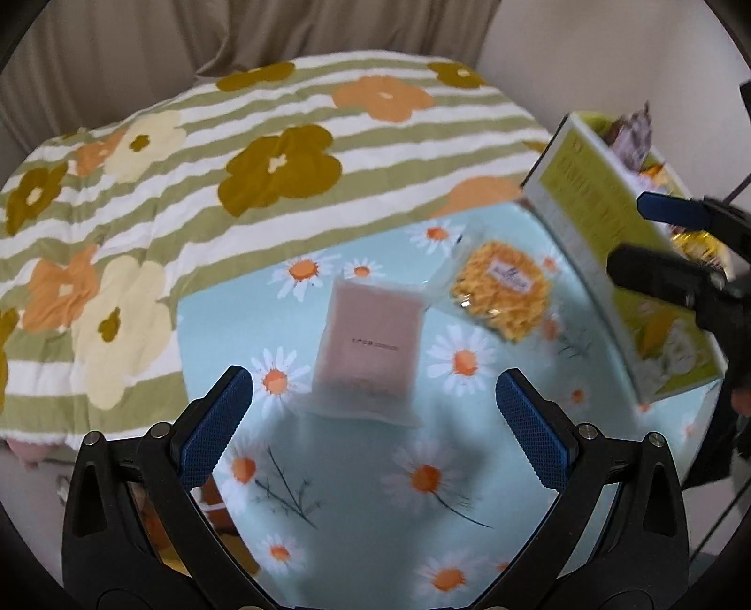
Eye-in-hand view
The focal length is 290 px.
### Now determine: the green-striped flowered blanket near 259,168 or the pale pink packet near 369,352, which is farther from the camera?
The green-striped flowered blanket, I'd say.

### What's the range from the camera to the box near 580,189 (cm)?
I'd say 22.7 centimeters.

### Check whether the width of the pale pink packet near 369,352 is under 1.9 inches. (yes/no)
no

